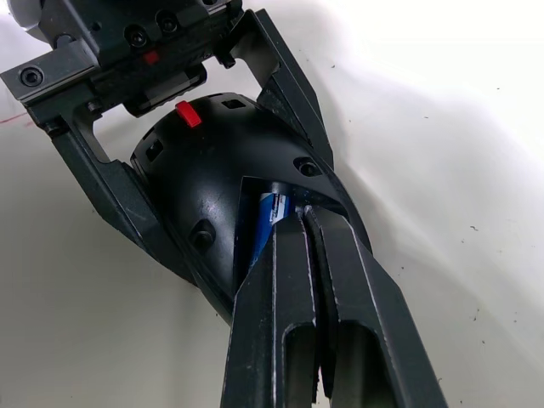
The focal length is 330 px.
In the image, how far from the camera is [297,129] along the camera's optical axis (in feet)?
0.403

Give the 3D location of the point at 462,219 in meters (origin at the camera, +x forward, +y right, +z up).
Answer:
(0.118, 0.068, -0.007)

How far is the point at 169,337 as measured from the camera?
0.109 m

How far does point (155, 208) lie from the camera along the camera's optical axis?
0.108m

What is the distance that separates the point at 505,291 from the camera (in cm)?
10.6

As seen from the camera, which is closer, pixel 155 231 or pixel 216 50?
pixel 155 231

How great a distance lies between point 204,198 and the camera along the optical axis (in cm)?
10.2

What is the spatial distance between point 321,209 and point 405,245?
43 millimetres

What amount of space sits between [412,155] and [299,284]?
0.095m

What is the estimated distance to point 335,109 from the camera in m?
0.152

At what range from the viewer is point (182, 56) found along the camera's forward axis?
12.5 centimetres

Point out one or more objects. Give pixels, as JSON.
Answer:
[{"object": "battery", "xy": [266, 222]}]

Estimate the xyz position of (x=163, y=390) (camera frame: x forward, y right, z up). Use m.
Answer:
(0.102, -0.034, -0.059)

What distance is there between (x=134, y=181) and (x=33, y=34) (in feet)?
0.189

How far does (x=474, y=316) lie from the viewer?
104 mm

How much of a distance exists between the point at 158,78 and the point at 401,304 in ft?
0.379
